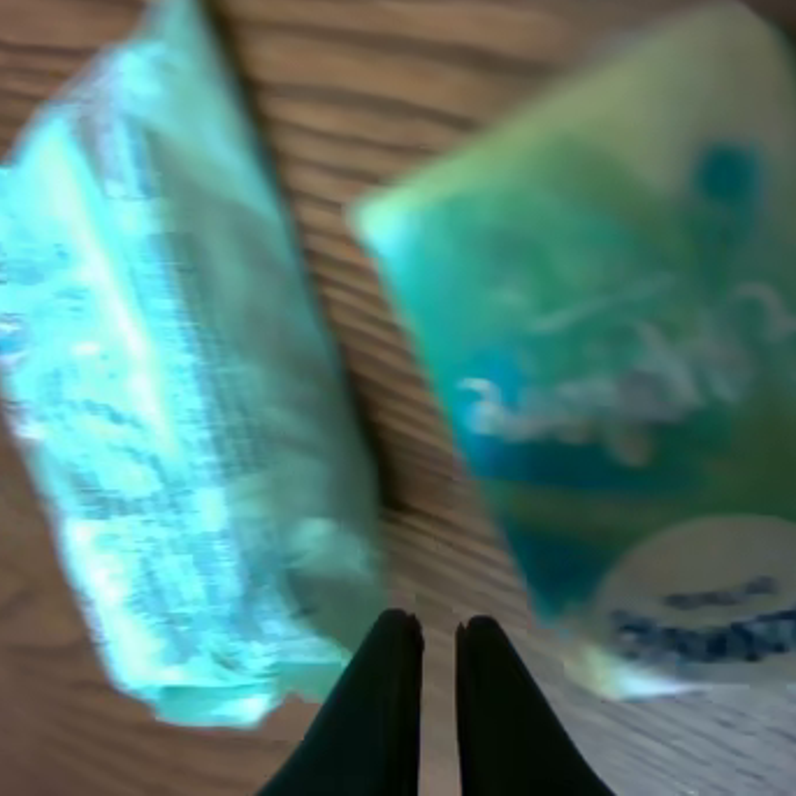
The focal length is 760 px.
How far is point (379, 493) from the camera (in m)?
0.144
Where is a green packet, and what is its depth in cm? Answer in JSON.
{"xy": [161, 353], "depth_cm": 12.2}
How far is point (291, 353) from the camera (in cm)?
12.6
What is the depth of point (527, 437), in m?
0.091
